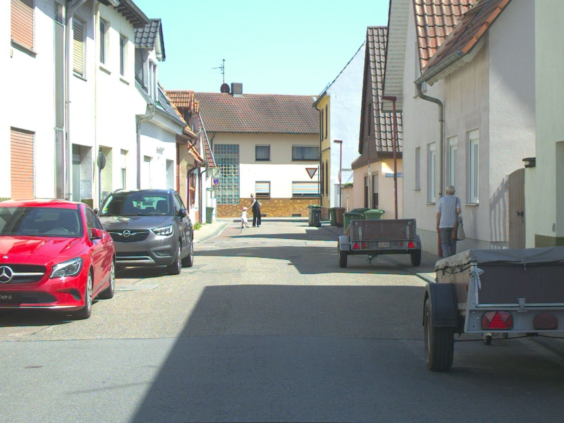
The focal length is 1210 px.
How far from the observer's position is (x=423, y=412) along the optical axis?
8408mm

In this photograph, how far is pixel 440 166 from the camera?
3037cm

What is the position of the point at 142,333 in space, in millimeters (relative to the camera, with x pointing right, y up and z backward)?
(-1510, -1324, -13119)

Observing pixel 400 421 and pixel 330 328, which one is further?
pixel 330 328

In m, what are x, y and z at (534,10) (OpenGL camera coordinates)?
(4.65, 3.67, -22.25)

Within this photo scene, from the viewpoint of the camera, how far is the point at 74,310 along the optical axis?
13872 millimetres

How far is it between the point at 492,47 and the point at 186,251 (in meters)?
6.84

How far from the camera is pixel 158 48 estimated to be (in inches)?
1459

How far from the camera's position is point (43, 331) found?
13469 mm

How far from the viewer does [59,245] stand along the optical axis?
14.5 meters

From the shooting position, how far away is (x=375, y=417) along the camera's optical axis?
8.16 m

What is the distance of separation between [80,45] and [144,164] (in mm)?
9606

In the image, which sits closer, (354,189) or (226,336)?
(226,336)

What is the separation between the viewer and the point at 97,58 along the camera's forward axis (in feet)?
94.1

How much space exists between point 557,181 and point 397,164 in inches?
969

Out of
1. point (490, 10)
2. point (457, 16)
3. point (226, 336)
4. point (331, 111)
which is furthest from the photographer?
point (331, 111)

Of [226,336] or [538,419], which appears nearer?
[538,419]

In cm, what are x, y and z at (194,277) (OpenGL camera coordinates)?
(-154, -116, -2124)

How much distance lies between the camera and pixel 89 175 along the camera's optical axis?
29.1 m

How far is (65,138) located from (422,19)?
12380 mm

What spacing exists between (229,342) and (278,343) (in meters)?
0.49

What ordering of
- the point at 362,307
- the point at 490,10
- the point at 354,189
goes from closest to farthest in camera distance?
the point at 362,307
the point at 490,10
the point at 354,189

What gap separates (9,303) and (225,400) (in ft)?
19.4
